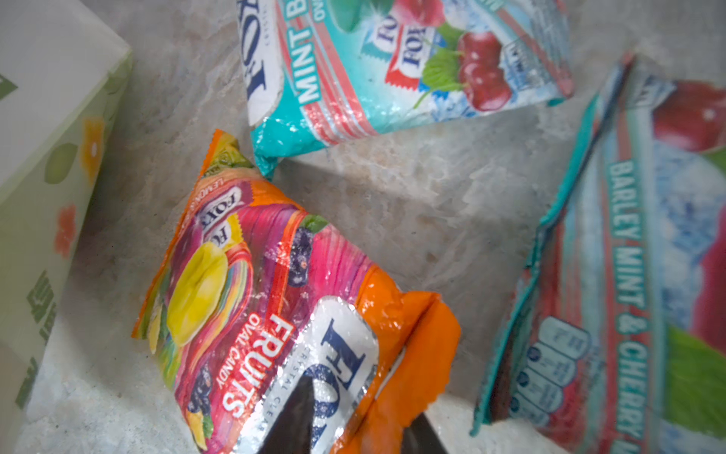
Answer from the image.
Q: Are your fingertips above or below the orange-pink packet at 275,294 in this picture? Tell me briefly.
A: In the picture, the fingertips are below the orange-pink packet at 275,294.
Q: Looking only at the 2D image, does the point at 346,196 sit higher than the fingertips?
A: Yes.
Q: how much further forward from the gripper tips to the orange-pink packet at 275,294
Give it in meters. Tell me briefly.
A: 0.017 m more.
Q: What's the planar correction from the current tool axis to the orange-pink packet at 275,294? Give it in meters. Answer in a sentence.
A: Move the gripper 0.027 m left and 0.028 m up.
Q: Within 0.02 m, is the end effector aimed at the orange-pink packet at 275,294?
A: No.
